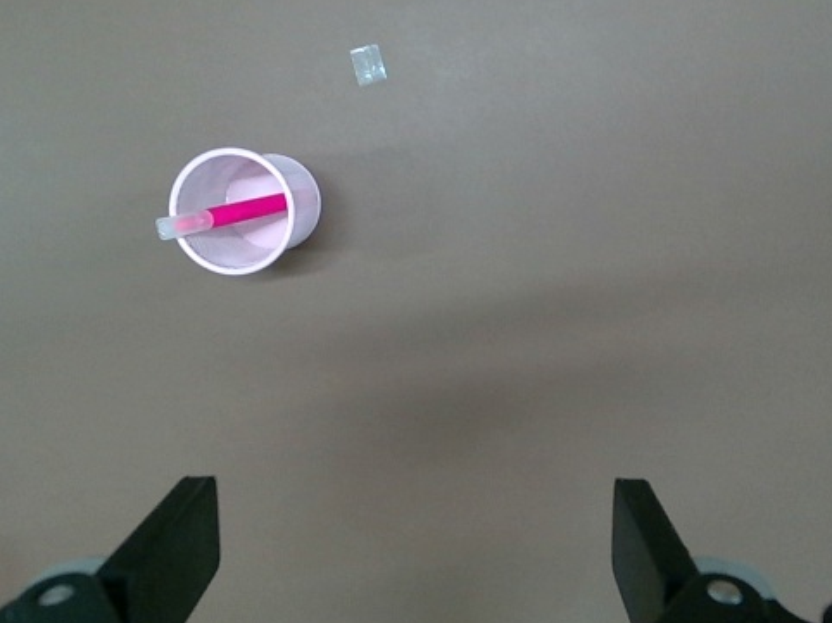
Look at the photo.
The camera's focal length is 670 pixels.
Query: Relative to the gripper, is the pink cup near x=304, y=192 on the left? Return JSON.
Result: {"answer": true}
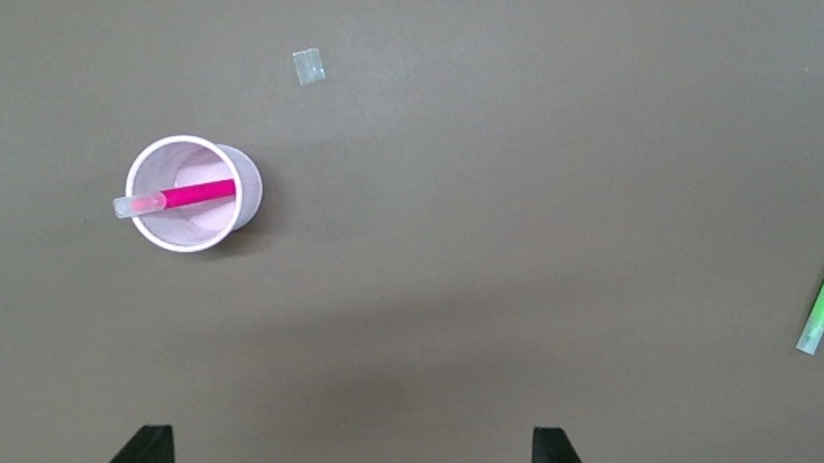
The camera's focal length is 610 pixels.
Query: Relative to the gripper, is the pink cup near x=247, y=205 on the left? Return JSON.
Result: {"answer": true}
